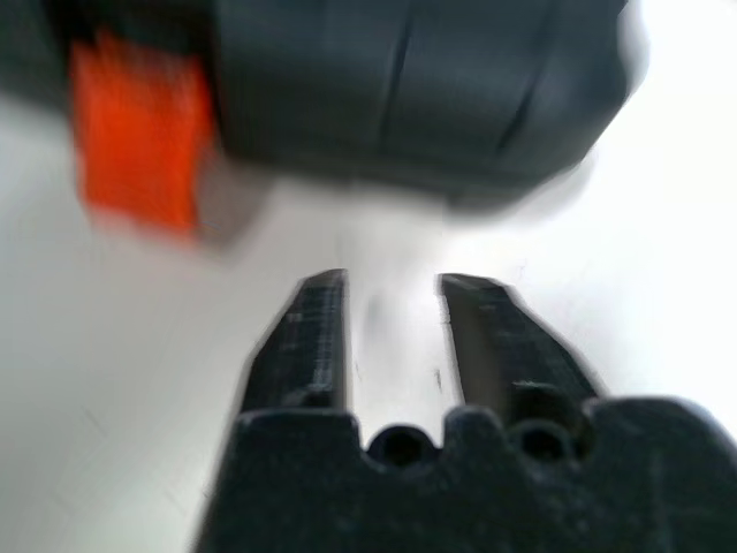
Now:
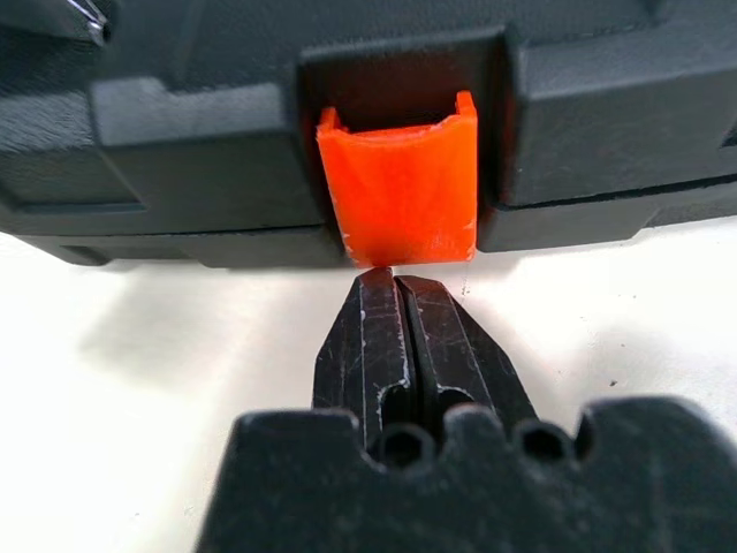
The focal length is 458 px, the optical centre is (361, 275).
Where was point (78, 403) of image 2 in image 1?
out of view
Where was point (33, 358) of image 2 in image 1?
out of view
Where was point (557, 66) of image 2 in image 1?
out of view
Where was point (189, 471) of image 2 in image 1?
out of view
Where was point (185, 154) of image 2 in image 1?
out of view
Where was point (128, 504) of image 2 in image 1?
out of view
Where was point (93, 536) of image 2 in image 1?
out of view
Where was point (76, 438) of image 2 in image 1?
out of view
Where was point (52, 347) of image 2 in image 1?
out of view
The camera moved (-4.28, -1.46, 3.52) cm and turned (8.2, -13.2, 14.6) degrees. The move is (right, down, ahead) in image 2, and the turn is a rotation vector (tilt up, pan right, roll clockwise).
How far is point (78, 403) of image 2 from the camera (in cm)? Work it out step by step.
Match in image 1: out of view, so can't triangulate
Depth by eye: about 12.2 cm
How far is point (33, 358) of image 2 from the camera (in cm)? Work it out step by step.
Match in image 1: out of view, so can't triangulate
Depth by eye: about 13.1 cm
